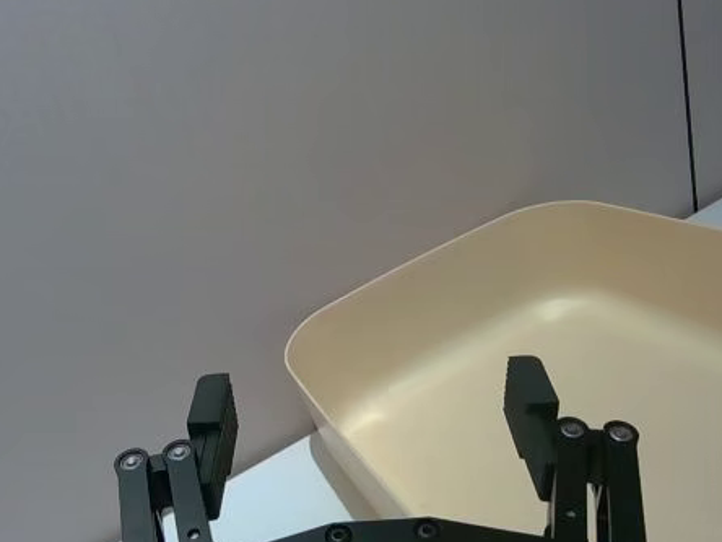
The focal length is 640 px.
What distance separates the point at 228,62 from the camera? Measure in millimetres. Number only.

336

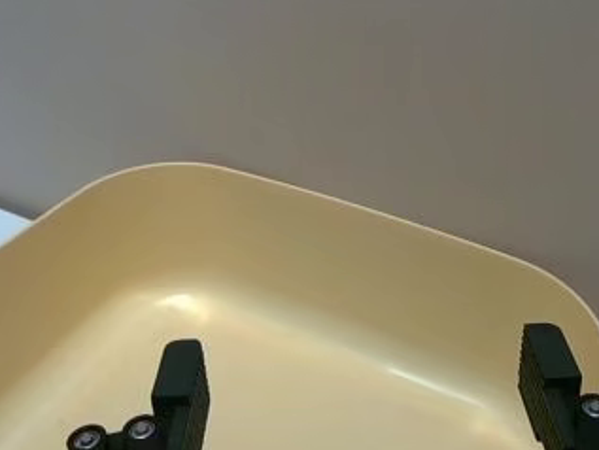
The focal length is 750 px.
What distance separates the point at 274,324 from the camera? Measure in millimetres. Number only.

376

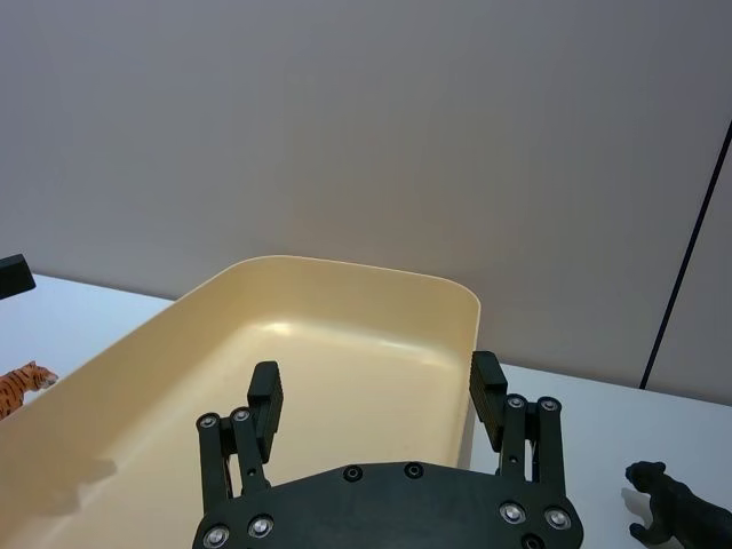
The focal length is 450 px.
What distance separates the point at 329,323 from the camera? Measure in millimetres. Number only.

468

